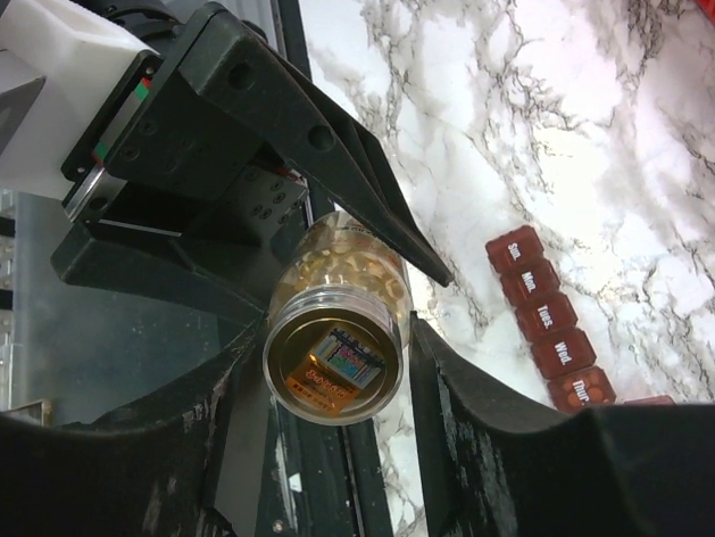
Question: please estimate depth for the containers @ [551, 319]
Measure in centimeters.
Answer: The camera is 32.6 cm from the containers @ [551, 319].

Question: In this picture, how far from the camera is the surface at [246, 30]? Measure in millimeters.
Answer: I'd say 120 mm.

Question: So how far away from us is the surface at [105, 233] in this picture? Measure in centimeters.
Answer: Depth: 14.3 cm.

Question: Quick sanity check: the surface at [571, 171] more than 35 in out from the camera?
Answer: no

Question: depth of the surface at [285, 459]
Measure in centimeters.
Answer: Close to 42.4 cm.

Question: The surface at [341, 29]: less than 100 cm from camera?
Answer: yes

